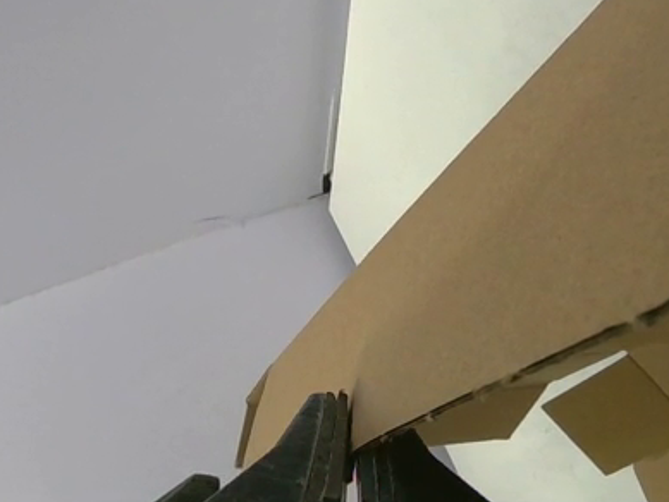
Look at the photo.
**Question:** point (x=515, y=458) vs point (x=76, y=303), which is further away
Reply in plain English.
**Answer:** The farther one is point (x=76, y=303).

**Question:** point (x=95, y=109) vs point (x=657, y=373), which is further away
Reply in plain English.
**Answer:** The farther one is point (x=95, y=109).

**Question:** point (x=630, y=444) vs point (x=171, y=81), which is further away
Reply in plain English.
**Answer:** The farther one is point (x=171, y=81).

**Question:** Depth reading at point (x=389, y=320)? No need to be exact. Reply in plain English.
**Answer:** Close to 13 cm.

**Question:** Measure how far point (x=657, y=373) and point (x=389, y=320) are from each other. No need to be exact. Reply in plain English.
**Answer:** Estimated: 27 cm.

